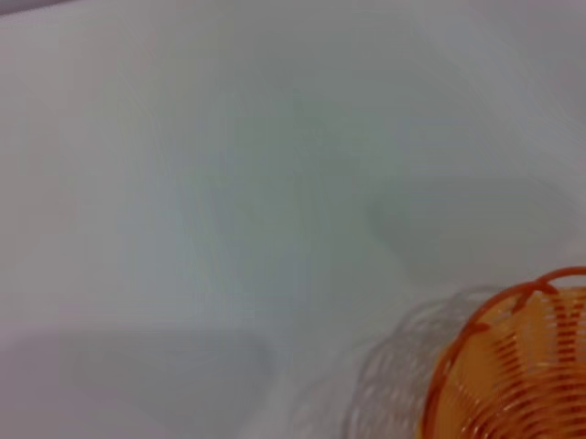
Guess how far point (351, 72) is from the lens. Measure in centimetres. It's about 31.8 cm away.
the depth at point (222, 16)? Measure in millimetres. Roughly 325 mm.
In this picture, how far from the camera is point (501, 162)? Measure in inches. The camera is 12.0 in from point (501, 162).
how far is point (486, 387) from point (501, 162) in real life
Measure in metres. My estimate is 0.126 m.
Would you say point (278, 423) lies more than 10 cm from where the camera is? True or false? true
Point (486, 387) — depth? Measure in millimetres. It's roughly 240 mm from the lens.
